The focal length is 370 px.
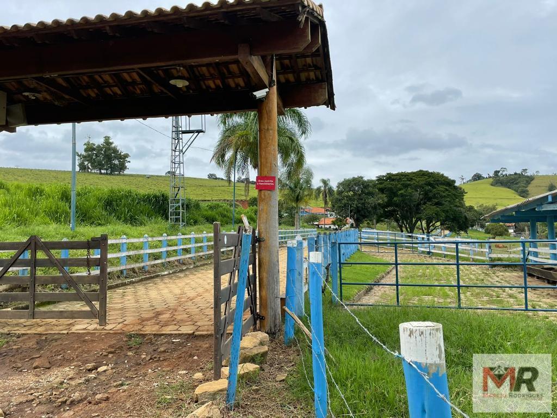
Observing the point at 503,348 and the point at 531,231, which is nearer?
the point at 503,348

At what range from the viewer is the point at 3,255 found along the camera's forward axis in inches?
341

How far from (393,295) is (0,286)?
8.87m

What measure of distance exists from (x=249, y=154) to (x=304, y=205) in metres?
20.3

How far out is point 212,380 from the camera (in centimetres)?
372

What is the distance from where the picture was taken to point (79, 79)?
6344 millimetres

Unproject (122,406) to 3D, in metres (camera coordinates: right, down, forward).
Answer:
(-1.44, 1.82, 3.37)

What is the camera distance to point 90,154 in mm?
58781

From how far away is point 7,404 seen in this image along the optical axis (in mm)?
3494

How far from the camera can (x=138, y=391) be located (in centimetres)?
366

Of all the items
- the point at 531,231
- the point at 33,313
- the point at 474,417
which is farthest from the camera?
the point at 531,231

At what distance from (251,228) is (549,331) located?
438cm

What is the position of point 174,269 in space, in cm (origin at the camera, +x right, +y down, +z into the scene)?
(-355, 205, 1246)

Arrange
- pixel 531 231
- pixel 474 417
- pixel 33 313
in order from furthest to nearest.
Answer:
pixel 531 231
pixel 33 313
pixel 474 417

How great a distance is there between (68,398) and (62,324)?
299 centimetres

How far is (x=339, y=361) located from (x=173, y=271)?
9.31m

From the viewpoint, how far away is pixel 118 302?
7586 millimetres

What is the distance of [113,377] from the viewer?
405 centimetres

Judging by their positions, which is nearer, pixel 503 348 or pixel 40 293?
pixel 503 348

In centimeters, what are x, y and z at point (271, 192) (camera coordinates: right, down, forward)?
(-10, -24, 535)

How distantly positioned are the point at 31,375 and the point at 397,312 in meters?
4.86

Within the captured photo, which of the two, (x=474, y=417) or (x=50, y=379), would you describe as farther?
(x=50, y=379)

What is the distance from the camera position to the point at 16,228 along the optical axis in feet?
39.1
